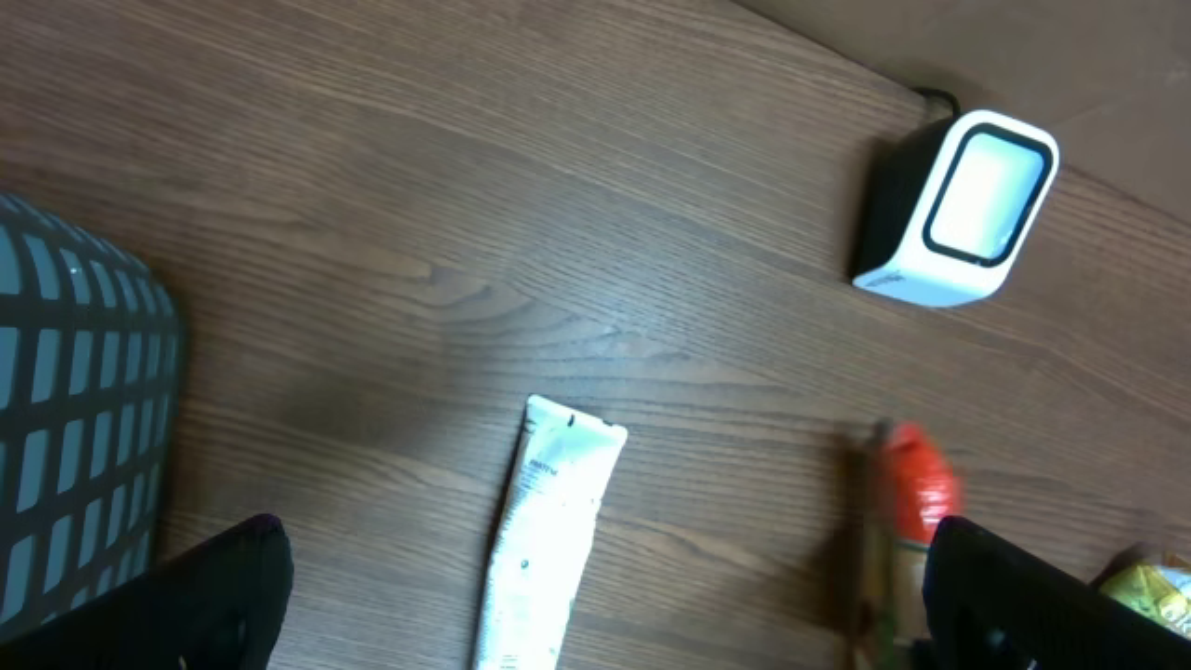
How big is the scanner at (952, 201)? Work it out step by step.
Actual span: about 13.8 cm
Edges: (919, 304), (983, 110)
Span in pixels = sqrt((983 - 919)^2 + (304 - 110)^2) = 204 px
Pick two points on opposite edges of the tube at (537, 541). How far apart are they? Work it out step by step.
Actual span: about 6.1 cm
Edges: (496, 529), (587, 557)
Span in pixels = sqrt((587 - 496)^2 + (557 - 529)^2) = 95 px
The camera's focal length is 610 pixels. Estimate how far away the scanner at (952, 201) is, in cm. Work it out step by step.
Distance = focal length * actual span / span in pixels = 610 * 13.8 / 204 = 41.3 cm
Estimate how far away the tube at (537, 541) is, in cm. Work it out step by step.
Distance = focal length * actual span / span in pixels = 610 * 6.1 / 95 = 39.2 cm
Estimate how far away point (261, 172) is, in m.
0.364
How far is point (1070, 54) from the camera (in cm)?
39.4
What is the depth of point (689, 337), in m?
0.428
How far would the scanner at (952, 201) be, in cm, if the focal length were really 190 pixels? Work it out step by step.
Distance = focal length * actual span / span in pixels = 190 * 13.8 / 204 = 12.9 cm
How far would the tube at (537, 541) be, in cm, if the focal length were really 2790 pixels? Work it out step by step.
Distance = focal length * actual span / span in pixels = 2790 * 6.1 / 95 = 179.1 cm
